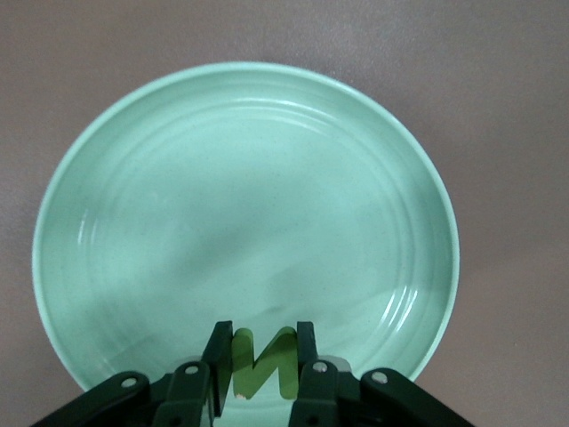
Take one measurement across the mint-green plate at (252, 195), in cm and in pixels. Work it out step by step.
Actual size ≈ 18.6 cm
Edges: (35, 229), (453, 216)
Size in pixels = √((453 - 35)² + (229 - 216)²) = 418 px
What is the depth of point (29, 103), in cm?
16.1
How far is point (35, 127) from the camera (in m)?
0.164
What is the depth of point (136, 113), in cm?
14.6
